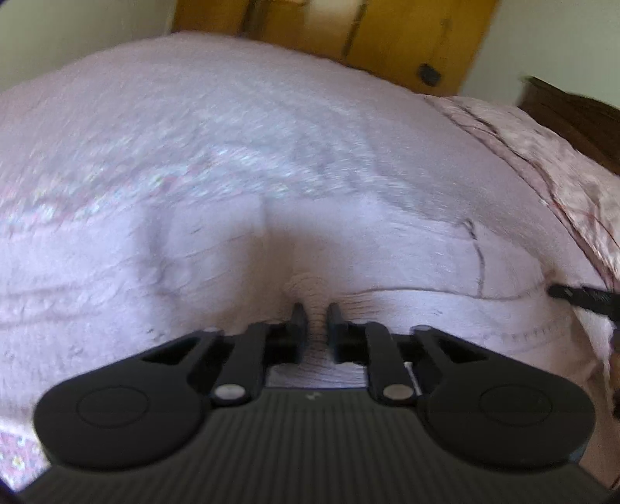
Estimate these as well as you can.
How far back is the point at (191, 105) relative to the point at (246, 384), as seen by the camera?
~28.1 centimeters

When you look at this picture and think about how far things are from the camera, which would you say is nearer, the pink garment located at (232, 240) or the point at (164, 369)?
the point at (164, 369)

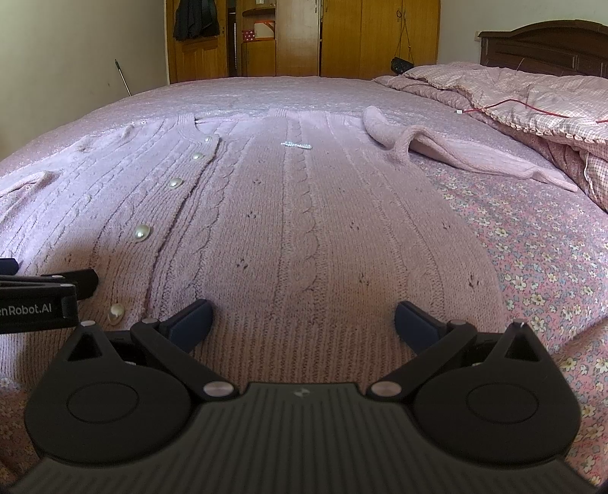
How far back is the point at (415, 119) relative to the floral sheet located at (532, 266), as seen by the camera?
~30.3 centimeters

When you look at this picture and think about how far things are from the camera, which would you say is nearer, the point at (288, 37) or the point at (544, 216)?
the point at (544, 216)

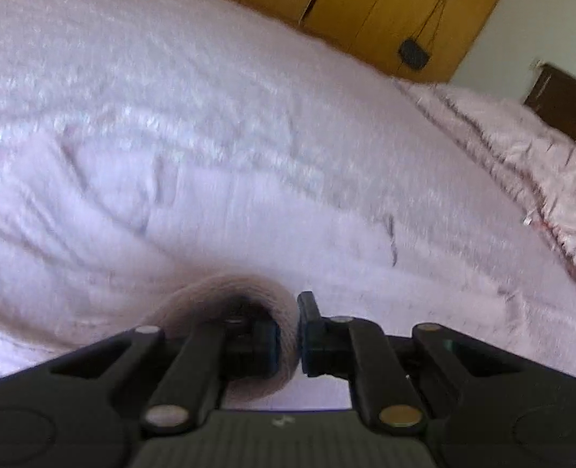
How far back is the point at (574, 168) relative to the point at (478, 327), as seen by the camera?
~69.0 centimeters

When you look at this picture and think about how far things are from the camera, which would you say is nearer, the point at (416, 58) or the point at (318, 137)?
the point at (318, 137)

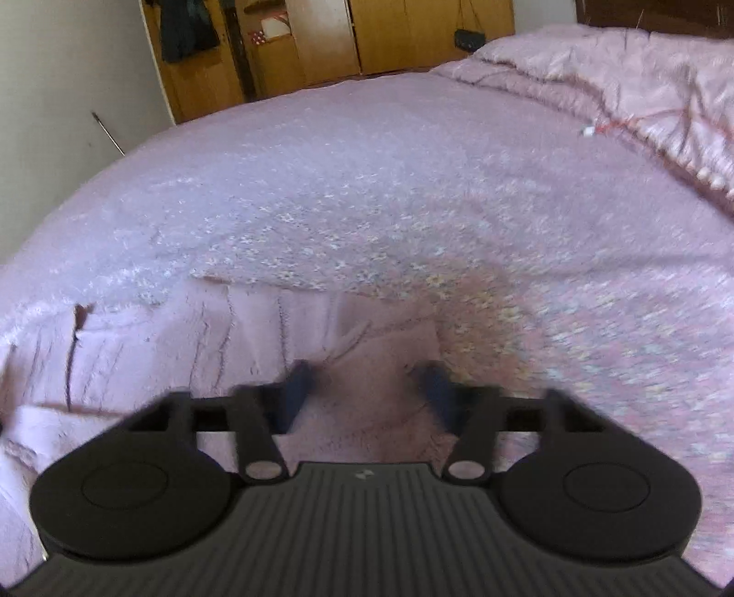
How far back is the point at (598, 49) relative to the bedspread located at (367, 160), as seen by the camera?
~14.2 centimeters

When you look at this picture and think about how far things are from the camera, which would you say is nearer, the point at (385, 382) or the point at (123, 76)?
the point at (385, 382)

